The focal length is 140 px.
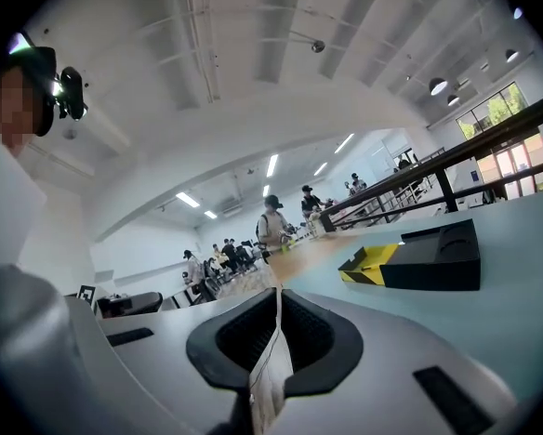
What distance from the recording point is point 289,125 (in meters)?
2.028

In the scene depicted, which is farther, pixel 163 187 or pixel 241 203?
pixel 241 203

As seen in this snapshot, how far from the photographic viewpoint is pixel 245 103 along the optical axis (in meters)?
1.980

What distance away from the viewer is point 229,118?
1899 millimetres

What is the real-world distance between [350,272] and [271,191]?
574.7cm

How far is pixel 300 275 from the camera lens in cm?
76.9

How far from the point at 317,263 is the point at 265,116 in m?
2.272

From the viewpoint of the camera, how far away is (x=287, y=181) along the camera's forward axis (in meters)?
6.063

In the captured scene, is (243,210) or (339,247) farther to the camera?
(243,210)

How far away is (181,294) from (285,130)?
472.4 centimetres

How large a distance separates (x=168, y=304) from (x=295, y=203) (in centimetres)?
557.6

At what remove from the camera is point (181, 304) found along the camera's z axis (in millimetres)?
3097

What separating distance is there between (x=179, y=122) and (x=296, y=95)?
2106mm

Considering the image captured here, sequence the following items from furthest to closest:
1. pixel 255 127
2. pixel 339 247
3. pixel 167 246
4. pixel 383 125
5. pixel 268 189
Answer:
pixel 268 189 > pixel 167 246 > pixel 383 125 > pixel 255 127 > pixel 339 247

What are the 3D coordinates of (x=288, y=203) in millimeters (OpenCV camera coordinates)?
(736, -621, 5977)

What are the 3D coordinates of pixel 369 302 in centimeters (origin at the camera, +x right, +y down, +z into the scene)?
(27.3, 23.8, 30.5)

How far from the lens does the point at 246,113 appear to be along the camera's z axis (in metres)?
1.953

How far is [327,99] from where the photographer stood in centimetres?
228.0

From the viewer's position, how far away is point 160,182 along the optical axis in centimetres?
162.3

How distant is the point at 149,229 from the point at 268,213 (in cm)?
365.4

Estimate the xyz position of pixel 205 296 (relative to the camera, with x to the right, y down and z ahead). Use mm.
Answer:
(-1715, 2014, 3129)

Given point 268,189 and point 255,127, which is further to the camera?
point 268,189

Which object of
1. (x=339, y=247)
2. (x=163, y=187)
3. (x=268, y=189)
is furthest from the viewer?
(x=268, y=189)
